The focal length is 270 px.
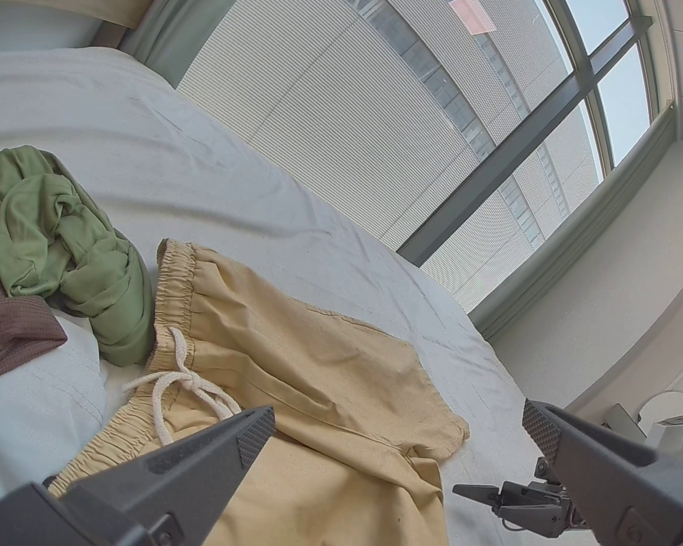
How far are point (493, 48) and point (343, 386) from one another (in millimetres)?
1574

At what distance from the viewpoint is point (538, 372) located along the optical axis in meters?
1.502

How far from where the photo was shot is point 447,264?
1525 mm

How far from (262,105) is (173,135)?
59.9 centimetres

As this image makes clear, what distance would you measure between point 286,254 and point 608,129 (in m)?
2.270

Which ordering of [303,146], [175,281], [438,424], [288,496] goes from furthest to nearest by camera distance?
[303,146] → [438,424] → [175,281] → [288,496]

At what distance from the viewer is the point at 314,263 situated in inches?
21.69

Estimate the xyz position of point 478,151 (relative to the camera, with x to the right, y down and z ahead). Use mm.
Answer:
(730, -682, 1260)

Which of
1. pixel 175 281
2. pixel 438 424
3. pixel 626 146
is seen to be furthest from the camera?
pixel 626 146

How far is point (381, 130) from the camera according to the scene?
1.127 m

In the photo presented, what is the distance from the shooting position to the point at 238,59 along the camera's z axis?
0.847m

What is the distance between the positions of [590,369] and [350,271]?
5.991 feet

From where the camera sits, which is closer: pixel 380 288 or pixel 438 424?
pixel 438 424

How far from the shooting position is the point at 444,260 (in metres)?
1.499

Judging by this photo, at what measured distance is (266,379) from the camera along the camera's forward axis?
20.2cm

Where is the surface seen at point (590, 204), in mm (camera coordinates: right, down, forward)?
(1695, -495, 1310)

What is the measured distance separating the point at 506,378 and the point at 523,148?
1.176m

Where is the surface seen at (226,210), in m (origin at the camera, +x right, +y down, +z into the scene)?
(-0.204, -0.109, 0.456)

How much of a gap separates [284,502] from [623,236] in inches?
98.48

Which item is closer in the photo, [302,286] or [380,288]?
[302,286]

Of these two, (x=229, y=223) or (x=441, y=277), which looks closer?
(x=229, y=223)

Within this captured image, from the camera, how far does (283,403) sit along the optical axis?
20.0cm

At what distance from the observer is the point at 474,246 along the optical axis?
148.8 centimetres
